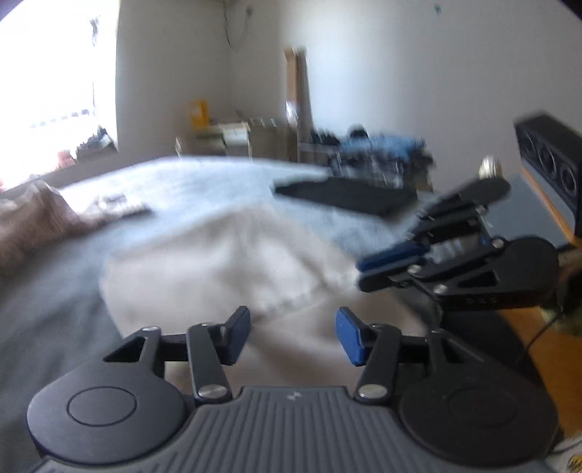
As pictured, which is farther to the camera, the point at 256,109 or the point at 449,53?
the point at 256,109

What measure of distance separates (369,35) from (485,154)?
3.661 ft

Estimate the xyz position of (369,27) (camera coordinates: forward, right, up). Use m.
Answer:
(1.368, 0.523, 1.528)

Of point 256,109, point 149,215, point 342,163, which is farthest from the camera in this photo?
point 256,109

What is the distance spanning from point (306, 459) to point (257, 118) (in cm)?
256.3

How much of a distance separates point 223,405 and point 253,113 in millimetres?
2601

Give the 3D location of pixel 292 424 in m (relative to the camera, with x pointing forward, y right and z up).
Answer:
(0.049, 0.000, -0.038)

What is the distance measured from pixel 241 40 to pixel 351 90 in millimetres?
1336

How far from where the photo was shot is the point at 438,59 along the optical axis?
120.2cm

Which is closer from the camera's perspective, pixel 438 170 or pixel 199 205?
pixel 199 205

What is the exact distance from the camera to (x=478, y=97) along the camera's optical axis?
3.788 ft

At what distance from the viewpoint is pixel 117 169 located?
6.052 feet

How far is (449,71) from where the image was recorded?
1198mm

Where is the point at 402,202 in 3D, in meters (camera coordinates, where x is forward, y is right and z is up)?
(0.533, 0.229, 0.092)

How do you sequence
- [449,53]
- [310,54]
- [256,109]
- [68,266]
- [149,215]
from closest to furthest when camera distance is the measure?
[68,266] → [149,215] → [449,53] → [310,54] → [256,109]

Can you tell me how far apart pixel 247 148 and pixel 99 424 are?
2.07 metres

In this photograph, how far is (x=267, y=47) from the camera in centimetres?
193.1

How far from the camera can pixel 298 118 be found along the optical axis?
1993mm

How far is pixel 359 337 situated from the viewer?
3.95 inches

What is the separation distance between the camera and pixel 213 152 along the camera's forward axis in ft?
7.05

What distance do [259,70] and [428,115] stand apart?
5.082ft

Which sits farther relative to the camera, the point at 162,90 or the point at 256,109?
the point at 256,109

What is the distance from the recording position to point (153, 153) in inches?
79.45
